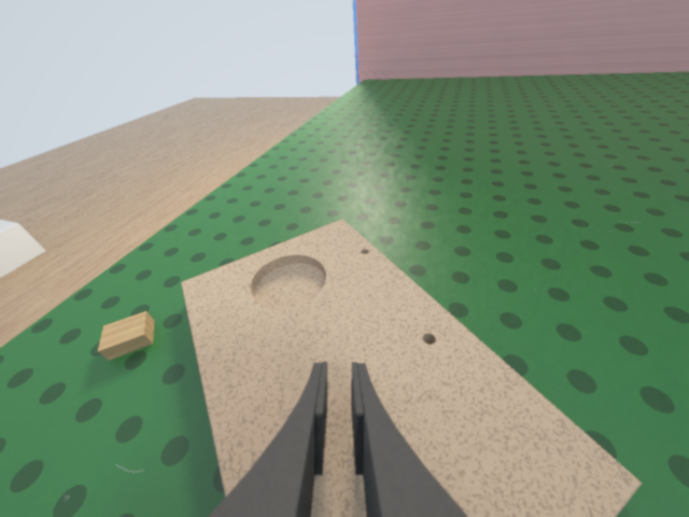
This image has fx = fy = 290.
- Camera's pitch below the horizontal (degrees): 41
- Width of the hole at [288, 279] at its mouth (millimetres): 45
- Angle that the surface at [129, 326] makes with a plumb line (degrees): 90
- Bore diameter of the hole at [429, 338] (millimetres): 6
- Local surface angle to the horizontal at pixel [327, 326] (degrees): 0
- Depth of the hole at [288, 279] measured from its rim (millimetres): 8
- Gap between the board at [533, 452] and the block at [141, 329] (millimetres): 22
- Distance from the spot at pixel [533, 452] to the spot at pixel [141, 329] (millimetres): 188
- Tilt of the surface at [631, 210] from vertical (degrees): 90
